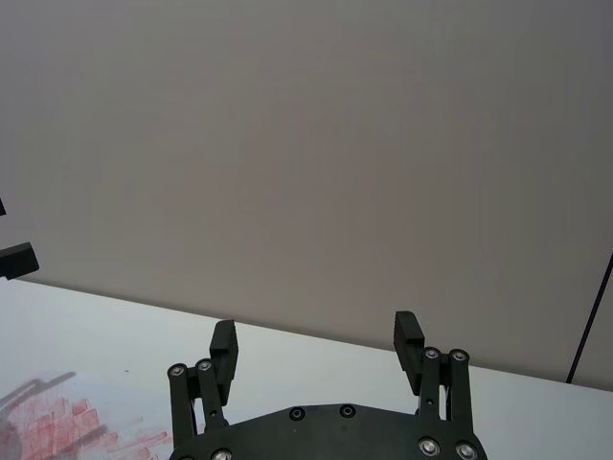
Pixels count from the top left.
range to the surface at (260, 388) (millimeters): 370
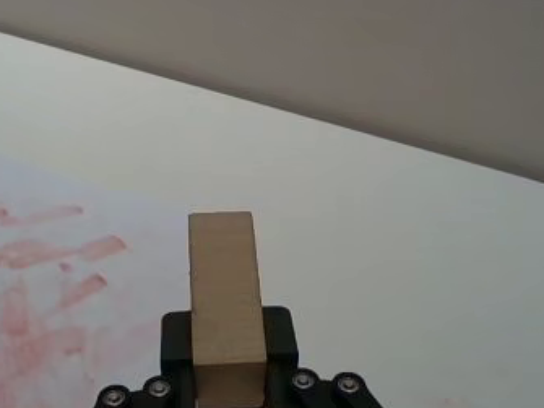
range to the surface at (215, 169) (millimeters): 361
